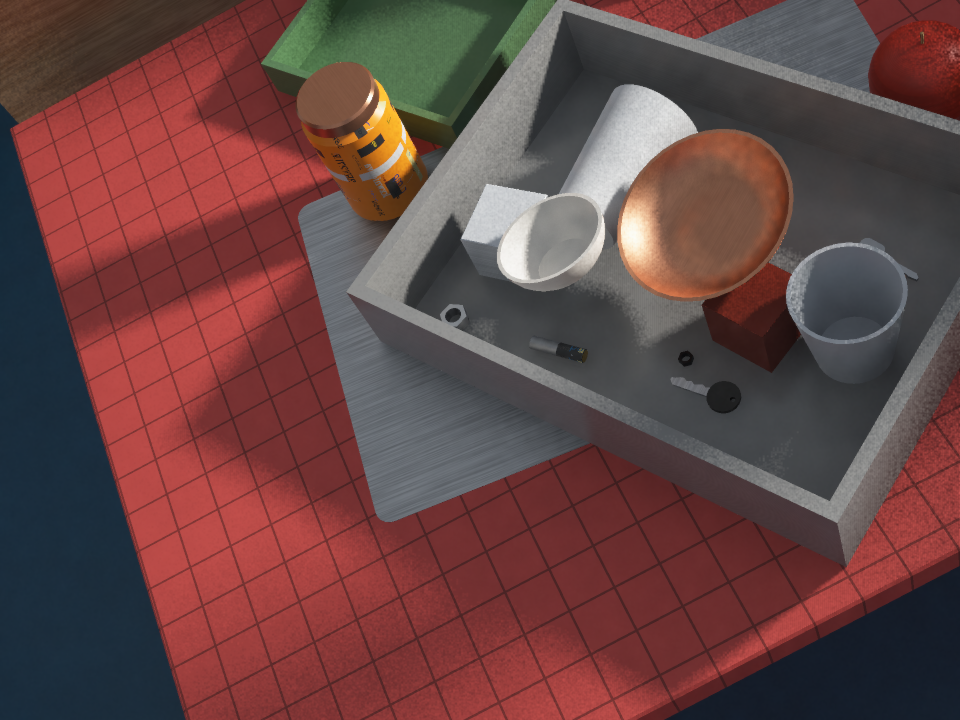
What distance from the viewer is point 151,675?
1.80m

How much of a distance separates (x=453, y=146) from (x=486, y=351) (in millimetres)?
188

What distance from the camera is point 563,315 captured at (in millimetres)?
1096

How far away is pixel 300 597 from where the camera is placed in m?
1.05

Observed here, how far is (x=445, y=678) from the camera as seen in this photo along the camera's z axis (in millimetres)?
987

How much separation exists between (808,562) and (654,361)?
189 millimetres

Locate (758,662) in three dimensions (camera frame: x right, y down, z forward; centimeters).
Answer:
(18.1, 19.7, 94.4)

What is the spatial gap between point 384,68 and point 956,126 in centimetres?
50.7

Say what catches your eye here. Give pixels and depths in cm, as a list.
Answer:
- cup (849, 309): 101.5 cm
- key (713, 394): 102.4 cm

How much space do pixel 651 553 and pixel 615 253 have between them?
0.25m

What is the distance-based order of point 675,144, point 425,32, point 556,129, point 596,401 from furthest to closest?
point 425,32, point 556,129, point 675,144, point 596,401

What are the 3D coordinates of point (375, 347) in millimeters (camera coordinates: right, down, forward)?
(-82, -10, 1136)

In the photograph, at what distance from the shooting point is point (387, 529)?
1.05 metres

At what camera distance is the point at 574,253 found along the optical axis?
3.456 ft

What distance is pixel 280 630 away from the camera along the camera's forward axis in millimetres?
1041

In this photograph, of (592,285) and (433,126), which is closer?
(592,285)

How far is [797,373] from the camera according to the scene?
101.7 cm

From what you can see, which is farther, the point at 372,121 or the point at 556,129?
the point at 556,129
